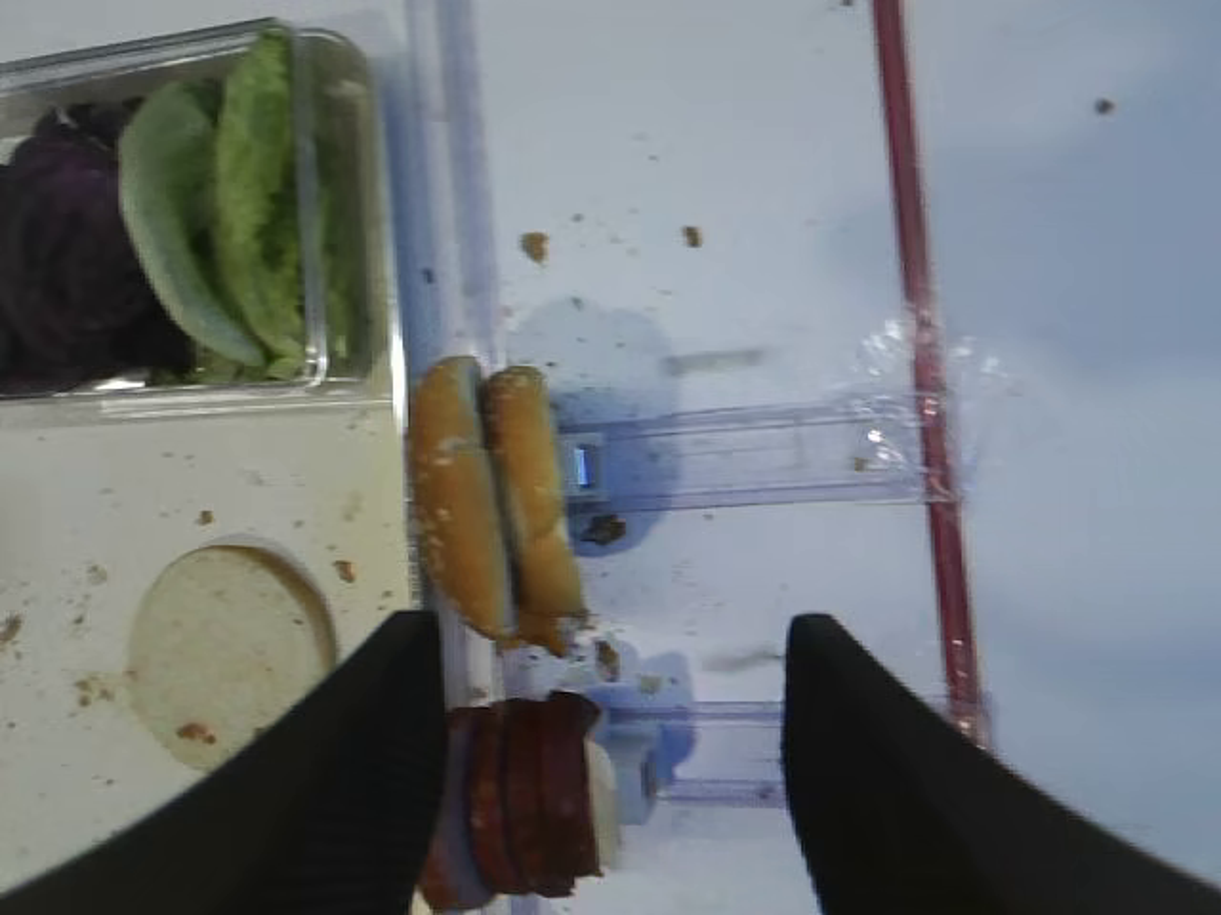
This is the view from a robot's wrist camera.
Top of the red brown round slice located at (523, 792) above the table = 60 millimetres.
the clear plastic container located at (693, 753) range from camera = 348 millimetres.
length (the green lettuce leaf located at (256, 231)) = 105 millimetres.
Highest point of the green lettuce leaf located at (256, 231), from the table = 54 millimetres.
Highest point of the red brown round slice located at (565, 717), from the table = 56 millimetres.
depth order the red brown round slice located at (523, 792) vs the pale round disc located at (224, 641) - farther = The pale round disc.
